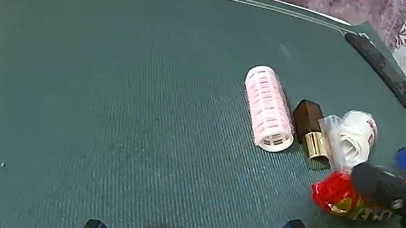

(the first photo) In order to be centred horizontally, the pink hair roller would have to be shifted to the left.
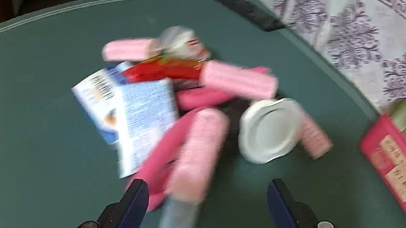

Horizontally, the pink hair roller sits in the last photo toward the left.
